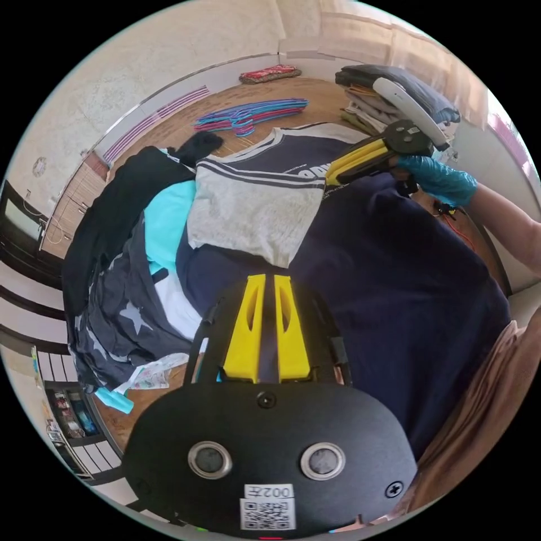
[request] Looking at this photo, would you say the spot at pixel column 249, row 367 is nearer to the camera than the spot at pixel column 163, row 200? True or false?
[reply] true
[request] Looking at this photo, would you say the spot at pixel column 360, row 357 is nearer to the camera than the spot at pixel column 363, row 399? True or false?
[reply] false
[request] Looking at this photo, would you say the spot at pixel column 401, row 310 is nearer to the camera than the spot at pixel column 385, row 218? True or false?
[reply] true
